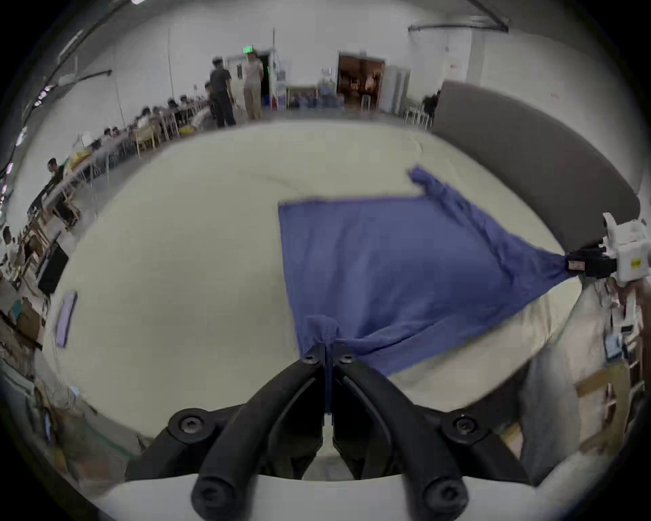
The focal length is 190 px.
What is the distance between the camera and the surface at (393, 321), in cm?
About 25.4 cm

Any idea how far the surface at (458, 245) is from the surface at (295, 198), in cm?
About 35.8 cm

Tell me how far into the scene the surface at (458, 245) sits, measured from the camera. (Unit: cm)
About 31.3 cm

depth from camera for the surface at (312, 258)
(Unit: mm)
About 304 mm

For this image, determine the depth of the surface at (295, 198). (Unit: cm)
About 41.9 cm

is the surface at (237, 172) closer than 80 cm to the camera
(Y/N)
Y

